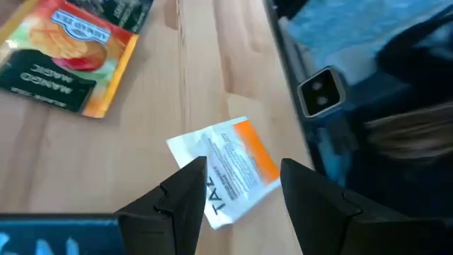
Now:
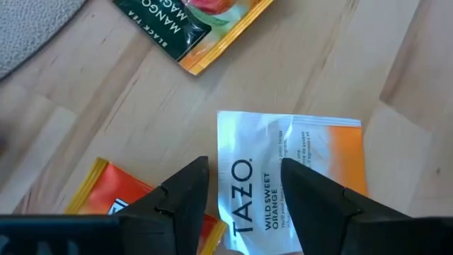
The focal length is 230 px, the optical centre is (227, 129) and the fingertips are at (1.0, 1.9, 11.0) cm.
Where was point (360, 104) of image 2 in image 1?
[216, 100]
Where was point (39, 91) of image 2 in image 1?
out of view
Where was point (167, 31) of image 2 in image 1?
[59, 94]
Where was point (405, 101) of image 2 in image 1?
[239, 88]
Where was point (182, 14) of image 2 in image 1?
[67, 78]
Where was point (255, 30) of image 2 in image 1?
[129, 74]
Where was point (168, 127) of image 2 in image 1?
[98, 165]
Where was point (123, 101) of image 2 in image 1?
[45, 161]
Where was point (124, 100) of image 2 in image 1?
[46, 160]
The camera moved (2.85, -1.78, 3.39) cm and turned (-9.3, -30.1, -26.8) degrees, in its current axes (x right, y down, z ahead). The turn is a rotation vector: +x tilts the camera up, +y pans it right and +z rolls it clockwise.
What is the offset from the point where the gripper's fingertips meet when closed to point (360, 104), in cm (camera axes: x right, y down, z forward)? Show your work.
In image 1: (216, 100)
Lens distortion: small
With the camera's turn undone = (216, 100) rotated by (9.3, 30.1, 26.8) degrees = (371, 84)
Disparity in y = 84 − 104 = -20 px
Pixels from centre = 84 − 129 = -45 px
Depth = (focal length × move down − pixels from centre × move ahead) / disparity = (230 × (-1.78) − (-45) × 3.39) / (-20) = (-409.4 − (-152.55)) / (-20) = -256.85 / (-20) = 12.8 cm
Right of the camera = (x − centre x) × depth / focal length = (360 − 227) × 12.8 / 230 = 7.4 cm
Down from the camera = (y − centre y) × depth / focal length = (104 − 129) × 12.8 / 230 = -1.4 cm
From the fingertips = (right, down, depth) − fingertips = (7.4, -1.4, 12.8) − (1.0, 1.9, 11.0) = (6.4, -3.3, 1.8) cm
Is that point where the fingertips would close? no
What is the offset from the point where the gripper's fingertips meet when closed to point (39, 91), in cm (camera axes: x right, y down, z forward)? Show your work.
In image 1: out of view, so can't triangulate
Depth by eye ≈ 9.2 cm
Right of the camera = (x − centre x) × depth / focal length = (39 − 227) × 9.2 / 230 = -7.5 cm
Down from the camera = (y − centre y) × depth / focal length = (91 − 129) × 9.2 / 230 = -1.5 cm
From the fingertips = (right, down, depth) − fingertips = (-7.5, -1.5, 9.2) − (1.0, 1.9, 11.0) = (-8.5, -3.4, -1.8) cm
Is that point where the fingertips would close? no
